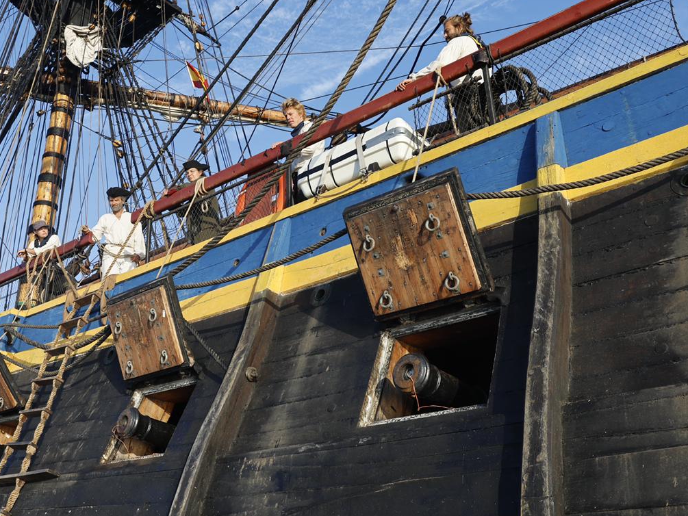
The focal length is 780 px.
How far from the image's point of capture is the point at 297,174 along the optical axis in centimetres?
684

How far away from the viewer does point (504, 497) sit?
376 cm

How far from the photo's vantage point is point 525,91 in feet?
19.8

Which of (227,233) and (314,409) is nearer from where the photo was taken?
(314,409)

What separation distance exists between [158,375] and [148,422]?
1.37 feet

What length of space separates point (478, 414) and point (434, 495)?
49 cm

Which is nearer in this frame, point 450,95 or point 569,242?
point 569,242

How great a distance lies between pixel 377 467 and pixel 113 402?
10.1 feet

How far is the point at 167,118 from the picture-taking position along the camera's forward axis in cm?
1889

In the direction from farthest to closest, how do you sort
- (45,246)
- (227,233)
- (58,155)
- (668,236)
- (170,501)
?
(58,155) > (45,246) > (227,233) > (170,501) > (668,236)

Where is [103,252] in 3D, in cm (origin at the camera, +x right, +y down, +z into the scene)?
(-269, -6, 854)

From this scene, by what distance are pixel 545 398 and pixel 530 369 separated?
0.19 m

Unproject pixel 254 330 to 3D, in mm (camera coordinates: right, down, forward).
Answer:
(-671, 543, 5789)

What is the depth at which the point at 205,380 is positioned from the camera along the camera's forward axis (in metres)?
5.97

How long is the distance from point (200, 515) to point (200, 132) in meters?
7.66

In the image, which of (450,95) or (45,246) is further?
(45,246)

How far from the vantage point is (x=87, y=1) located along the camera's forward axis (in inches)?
687

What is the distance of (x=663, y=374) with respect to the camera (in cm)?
379

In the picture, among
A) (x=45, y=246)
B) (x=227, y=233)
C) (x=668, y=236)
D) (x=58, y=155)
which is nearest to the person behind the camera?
(x=668, y=236)

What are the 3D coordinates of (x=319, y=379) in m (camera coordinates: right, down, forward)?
(-0.17, 0.81, 5.20)

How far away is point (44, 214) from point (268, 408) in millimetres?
10704

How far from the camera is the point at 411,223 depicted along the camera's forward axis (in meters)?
4.82

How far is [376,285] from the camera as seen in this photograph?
5.00 meters
